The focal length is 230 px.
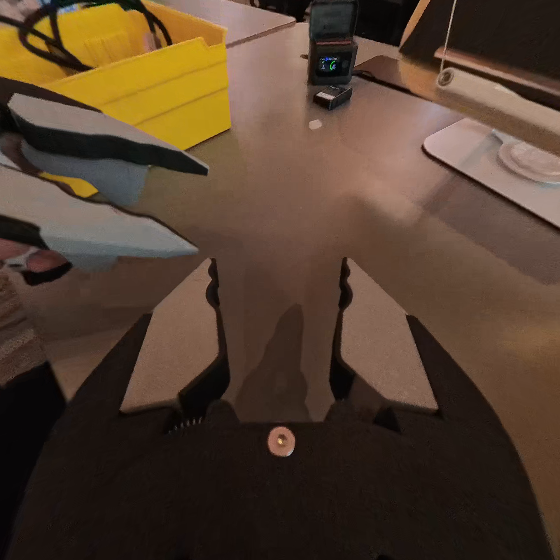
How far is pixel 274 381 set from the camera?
6.77 inches

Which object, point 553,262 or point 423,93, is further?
point 423,93

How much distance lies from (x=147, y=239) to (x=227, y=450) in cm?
10.6

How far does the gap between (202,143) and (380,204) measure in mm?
255

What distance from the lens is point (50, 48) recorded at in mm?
308

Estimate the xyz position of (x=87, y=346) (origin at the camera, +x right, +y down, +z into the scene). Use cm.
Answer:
(-15.3, 5.3, 18.7)

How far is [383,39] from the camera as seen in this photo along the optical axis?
1566 mm

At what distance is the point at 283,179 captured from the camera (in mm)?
288

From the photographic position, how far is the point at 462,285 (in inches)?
8.22

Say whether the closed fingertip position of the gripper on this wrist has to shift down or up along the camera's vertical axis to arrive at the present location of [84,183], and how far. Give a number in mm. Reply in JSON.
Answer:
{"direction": "up", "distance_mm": 92}

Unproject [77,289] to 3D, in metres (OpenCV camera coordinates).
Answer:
(-0.185, 0.009, 0.214)

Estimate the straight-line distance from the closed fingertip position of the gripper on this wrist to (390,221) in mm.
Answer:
160

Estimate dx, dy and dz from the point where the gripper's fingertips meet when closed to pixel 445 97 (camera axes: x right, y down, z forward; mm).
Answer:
(156, -158, 68)

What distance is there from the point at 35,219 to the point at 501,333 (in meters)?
0.300

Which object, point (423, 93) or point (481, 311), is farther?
point (423, 93)

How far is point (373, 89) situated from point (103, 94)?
0.405 meters

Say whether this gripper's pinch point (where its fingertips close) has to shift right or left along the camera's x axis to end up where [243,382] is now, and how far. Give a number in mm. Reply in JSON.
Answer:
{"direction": "left", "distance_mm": 26}

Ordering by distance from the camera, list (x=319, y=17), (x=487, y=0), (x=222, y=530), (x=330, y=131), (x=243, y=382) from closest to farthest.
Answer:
(x=222, y=530) → (x=243, y=382) → (x=487, y=0) → (x=330, y=131) → (x=319, y=17)

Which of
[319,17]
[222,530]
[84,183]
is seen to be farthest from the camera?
[319,17]

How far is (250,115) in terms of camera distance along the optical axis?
36.7cm

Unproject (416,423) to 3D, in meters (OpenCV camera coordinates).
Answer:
(0.033, 0.035, 0.057)

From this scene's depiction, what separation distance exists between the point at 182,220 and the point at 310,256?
0.476 ft

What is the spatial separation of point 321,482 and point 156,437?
3.7 centimetres

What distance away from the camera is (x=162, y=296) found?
20.9 centimetres

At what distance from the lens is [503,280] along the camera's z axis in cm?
21.1

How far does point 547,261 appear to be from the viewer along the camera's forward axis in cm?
22.0
